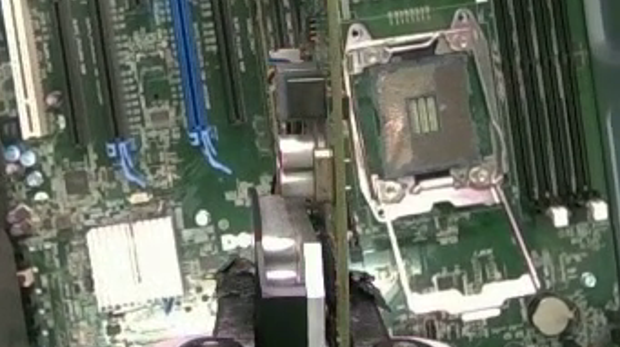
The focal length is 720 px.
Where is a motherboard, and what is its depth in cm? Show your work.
Location: (130, 28)
Endpoints: (6, 163), (587, 57)
Size in the image = √((587 − 6)² + (163 − 57)²) = 591 px
Physical size ≈ 30.4 cm
Distance from the camera = focal length × physical size / size in the image = 720 × 30.4 / 591 = 37.0 cm
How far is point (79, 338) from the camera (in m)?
0.369
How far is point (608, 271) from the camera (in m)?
0.373
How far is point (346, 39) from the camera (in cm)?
36.8
